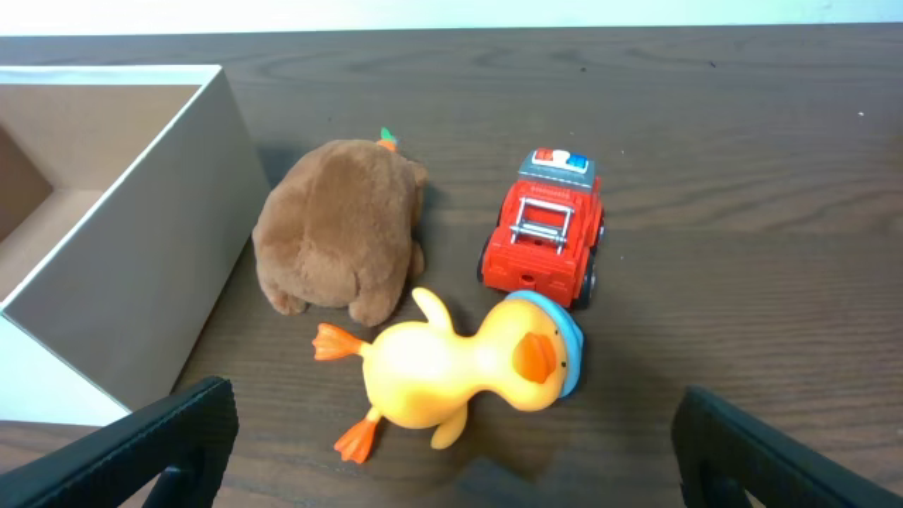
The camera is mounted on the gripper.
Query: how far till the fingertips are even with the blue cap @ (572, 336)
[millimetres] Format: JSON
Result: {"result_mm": 104}
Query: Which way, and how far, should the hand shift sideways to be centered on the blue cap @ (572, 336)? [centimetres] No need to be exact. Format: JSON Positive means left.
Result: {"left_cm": -6}
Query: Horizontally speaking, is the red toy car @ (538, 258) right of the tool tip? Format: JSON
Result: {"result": true}
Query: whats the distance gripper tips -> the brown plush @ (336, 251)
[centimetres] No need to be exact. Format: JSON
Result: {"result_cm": 15}
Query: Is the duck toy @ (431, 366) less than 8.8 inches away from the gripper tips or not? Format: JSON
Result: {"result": true}
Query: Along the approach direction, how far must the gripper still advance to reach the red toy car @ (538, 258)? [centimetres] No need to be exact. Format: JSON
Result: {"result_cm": 14}
